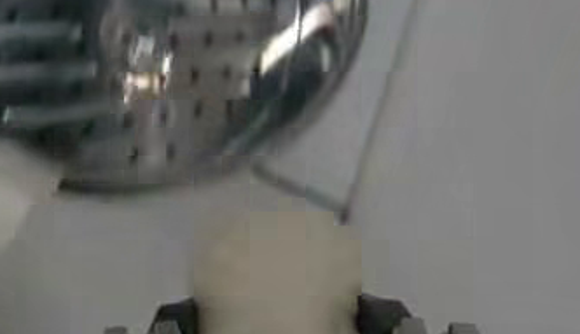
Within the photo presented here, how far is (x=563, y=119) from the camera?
74.2cm

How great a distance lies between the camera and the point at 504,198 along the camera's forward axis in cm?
69.6

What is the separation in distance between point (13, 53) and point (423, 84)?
1.464ft

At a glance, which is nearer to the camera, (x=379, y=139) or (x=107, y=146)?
(x=107, y=146)

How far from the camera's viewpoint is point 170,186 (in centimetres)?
31.3

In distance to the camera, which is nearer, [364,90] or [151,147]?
[151,147]

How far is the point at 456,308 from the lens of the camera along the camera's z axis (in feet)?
2.14

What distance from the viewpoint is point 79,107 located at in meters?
0.33

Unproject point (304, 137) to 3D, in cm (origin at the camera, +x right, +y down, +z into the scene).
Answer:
(1.4, -3.0, 59.6)

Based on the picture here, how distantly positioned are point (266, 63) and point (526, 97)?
1.437 ft

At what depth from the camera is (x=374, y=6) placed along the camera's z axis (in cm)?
66.2

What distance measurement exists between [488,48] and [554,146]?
0.16 metres

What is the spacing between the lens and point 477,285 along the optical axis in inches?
26.25

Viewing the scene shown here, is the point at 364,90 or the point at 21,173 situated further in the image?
the point at 364,90

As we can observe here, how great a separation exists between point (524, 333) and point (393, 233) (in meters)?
0.23

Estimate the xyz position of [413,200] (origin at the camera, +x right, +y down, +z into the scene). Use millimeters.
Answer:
(132, 36, 632)

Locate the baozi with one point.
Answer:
(276, 285)

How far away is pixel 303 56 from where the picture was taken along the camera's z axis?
37.5cm
